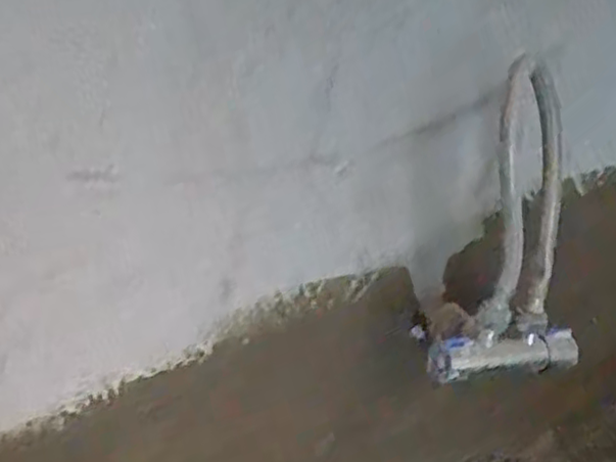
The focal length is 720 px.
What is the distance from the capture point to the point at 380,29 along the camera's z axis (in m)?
0.524

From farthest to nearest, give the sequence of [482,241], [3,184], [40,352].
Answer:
[482,241] > [40,352] > [3,184]

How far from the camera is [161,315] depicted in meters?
0.514

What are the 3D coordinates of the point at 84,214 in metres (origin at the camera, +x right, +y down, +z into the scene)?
(-0.144, -0.011, 0.468)

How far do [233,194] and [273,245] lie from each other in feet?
0.165

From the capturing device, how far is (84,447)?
518mm

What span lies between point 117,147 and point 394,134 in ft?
0.706

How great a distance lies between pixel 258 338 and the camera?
0.549 m

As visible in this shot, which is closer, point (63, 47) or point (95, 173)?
point (63, 47)

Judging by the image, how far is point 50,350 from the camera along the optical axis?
482mm

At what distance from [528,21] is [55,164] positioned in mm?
363

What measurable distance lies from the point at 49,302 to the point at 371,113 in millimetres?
266

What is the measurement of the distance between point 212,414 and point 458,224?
25.0 cm

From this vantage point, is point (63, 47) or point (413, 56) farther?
point (413, 56)

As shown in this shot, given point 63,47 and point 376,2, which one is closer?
point 63,47

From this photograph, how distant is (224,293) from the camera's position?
1.740 feet

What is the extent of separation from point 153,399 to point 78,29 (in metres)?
0.282

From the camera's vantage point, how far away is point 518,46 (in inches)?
21.95

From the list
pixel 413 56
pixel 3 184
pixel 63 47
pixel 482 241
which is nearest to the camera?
pixel 63 47

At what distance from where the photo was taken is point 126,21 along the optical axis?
0.388 m

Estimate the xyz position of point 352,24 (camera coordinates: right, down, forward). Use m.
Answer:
(0.032, -0.149, 0.517)

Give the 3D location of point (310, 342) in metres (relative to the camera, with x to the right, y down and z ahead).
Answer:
(0.002, 0.089, 0.570)

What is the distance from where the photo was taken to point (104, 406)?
0.513m
